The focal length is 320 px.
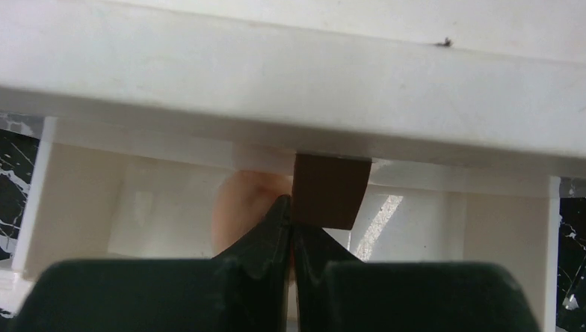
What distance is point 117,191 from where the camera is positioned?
210mm

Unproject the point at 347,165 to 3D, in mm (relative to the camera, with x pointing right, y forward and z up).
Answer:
(14, 85, 0)

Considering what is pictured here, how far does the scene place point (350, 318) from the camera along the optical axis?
1.19 inches

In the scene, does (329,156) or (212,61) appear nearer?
(212,61)

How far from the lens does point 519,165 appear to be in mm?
62

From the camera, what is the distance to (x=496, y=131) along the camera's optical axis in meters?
0.051

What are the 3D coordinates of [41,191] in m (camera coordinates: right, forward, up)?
(-0.112, 0.144, -0.011)

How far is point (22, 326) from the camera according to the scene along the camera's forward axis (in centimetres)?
3.0

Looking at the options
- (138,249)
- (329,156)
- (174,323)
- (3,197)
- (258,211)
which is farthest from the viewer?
(3,197)

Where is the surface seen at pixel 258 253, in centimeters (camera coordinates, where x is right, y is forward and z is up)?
(-0.9, 8.2, -2.2)

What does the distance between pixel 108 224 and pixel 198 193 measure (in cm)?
5.9

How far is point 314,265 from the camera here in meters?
0.073

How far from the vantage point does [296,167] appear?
0.088 metres

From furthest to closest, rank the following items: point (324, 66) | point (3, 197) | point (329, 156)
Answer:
point (3, 197), point (329, 156), point (324, 66)

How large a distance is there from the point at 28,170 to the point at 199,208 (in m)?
0.190

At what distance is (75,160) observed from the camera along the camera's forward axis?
16.3 cm

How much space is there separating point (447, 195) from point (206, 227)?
167 millimetres

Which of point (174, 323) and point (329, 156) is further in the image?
point (329, 156)

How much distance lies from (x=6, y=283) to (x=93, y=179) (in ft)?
0.198

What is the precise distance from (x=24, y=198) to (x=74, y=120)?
11.51 inches

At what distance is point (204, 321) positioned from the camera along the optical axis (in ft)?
0.099

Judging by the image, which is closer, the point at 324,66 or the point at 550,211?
the point at 324,66
